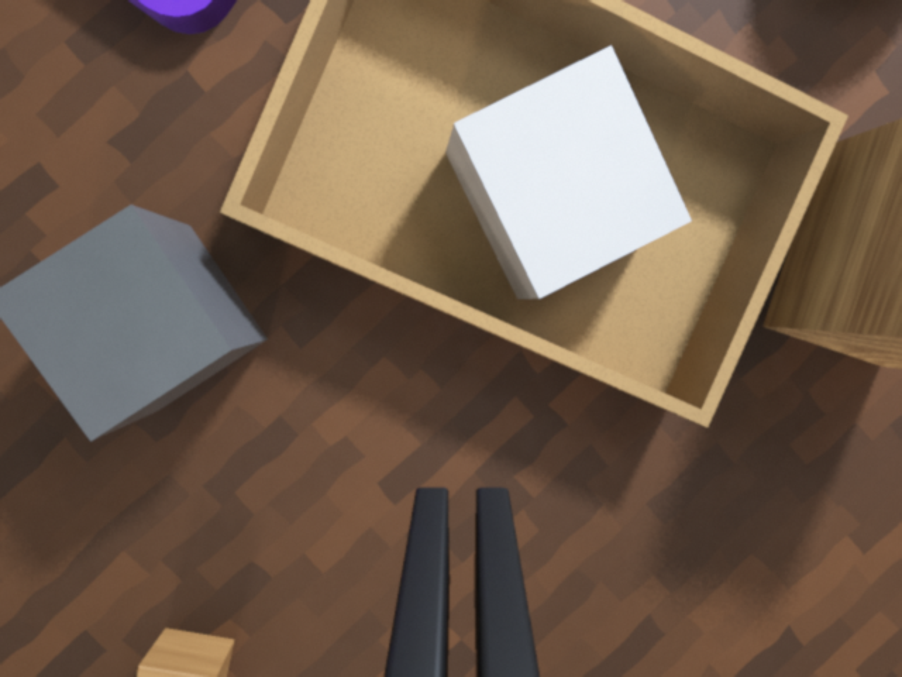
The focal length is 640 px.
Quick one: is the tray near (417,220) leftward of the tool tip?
yes
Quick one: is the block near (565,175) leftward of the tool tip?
no
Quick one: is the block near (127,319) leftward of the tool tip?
yes
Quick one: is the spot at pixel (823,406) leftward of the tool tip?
no
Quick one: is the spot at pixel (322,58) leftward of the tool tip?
yes
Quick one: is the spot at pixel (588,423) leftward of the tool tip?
no
